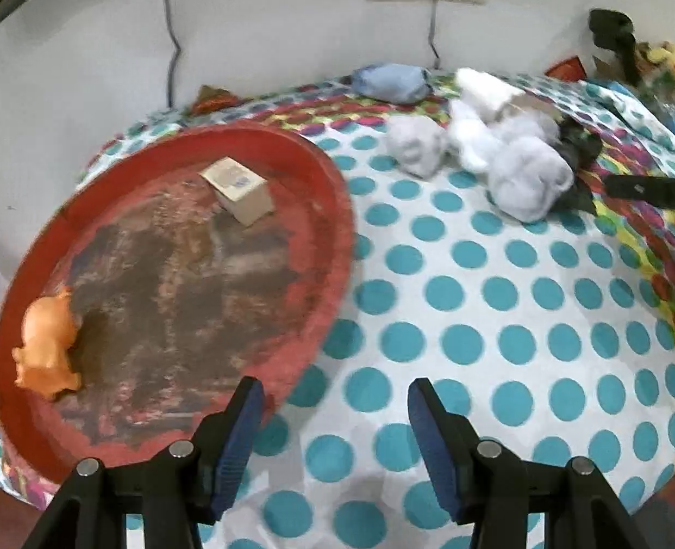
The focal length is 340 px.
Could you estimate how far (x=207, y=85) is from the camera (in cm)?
38.6

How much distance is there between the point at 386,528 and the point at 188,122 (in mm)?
472

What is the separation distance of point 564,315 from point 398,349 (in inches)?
4.28

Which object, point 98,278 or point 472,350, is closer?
point 472,350

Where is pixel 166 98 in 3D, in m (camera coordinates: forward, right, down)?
(0.388, -0.245, -0.259)

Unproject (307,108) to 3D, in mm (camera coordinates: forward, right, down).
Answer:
(359, -34, -197)

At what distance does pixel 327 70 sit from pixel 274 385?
0.429 m

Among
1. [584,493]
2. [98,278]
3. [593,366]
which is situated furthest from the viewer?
[98,278]

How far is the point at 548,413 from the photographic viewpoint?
0.138 meters

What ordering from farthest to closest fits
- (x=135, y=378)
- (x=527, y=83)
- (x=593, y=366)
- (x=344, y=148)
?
(x=527, y=83) → (x=344, y=148) → (x=135, y=378) → (x=593, y=366)

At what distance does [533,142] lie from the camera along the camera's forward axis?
0.187 metres

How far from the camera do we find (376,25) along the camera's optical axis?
355mm

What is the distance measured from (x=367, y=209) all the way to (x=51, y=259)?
31.9cm

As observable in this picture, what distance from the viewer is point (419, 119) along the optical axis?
0.250 m

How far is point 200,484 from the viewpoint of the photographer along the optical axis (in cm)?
6.3

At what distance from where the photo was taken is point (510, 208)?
0.210m

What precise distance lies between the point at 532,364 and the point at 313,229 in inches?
6.52

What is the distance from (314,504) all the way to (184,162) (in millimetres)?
323

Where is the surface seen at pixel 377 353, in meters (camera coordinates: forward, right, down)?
(0.173, 0.021, 0.042)

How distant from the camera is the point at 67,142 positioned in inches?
15.14

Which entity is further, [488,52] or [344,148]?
[488,52]

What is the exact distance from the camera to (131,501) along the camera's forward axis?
56mm

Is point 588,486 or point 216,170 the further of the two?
point 216,170
